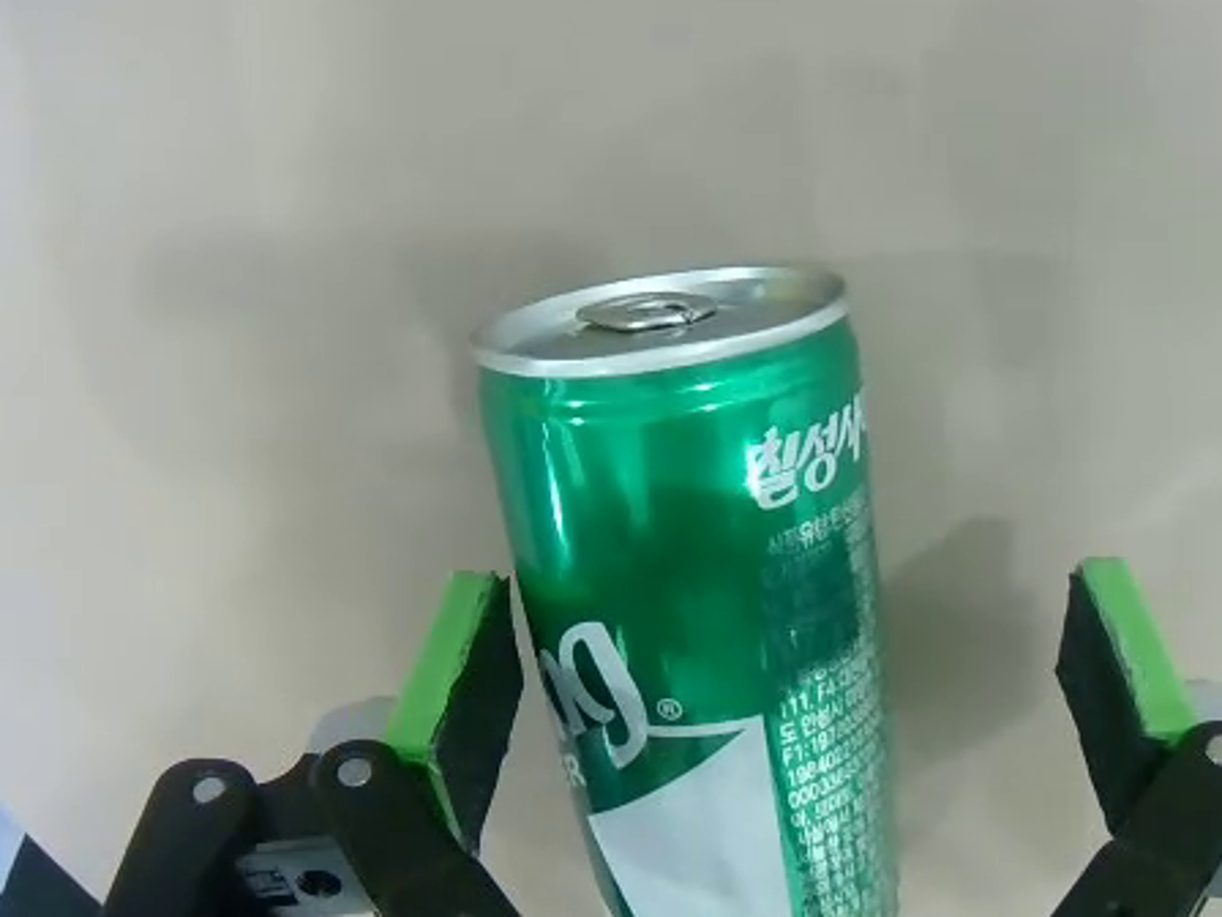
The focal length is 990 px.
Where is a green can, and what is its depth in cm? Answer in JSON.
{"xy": [677, 438], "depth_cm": 11.2}
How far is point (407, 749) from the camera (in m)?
0.096
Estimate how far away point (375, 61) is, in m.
0.149
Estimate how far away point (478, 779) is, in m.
0.109
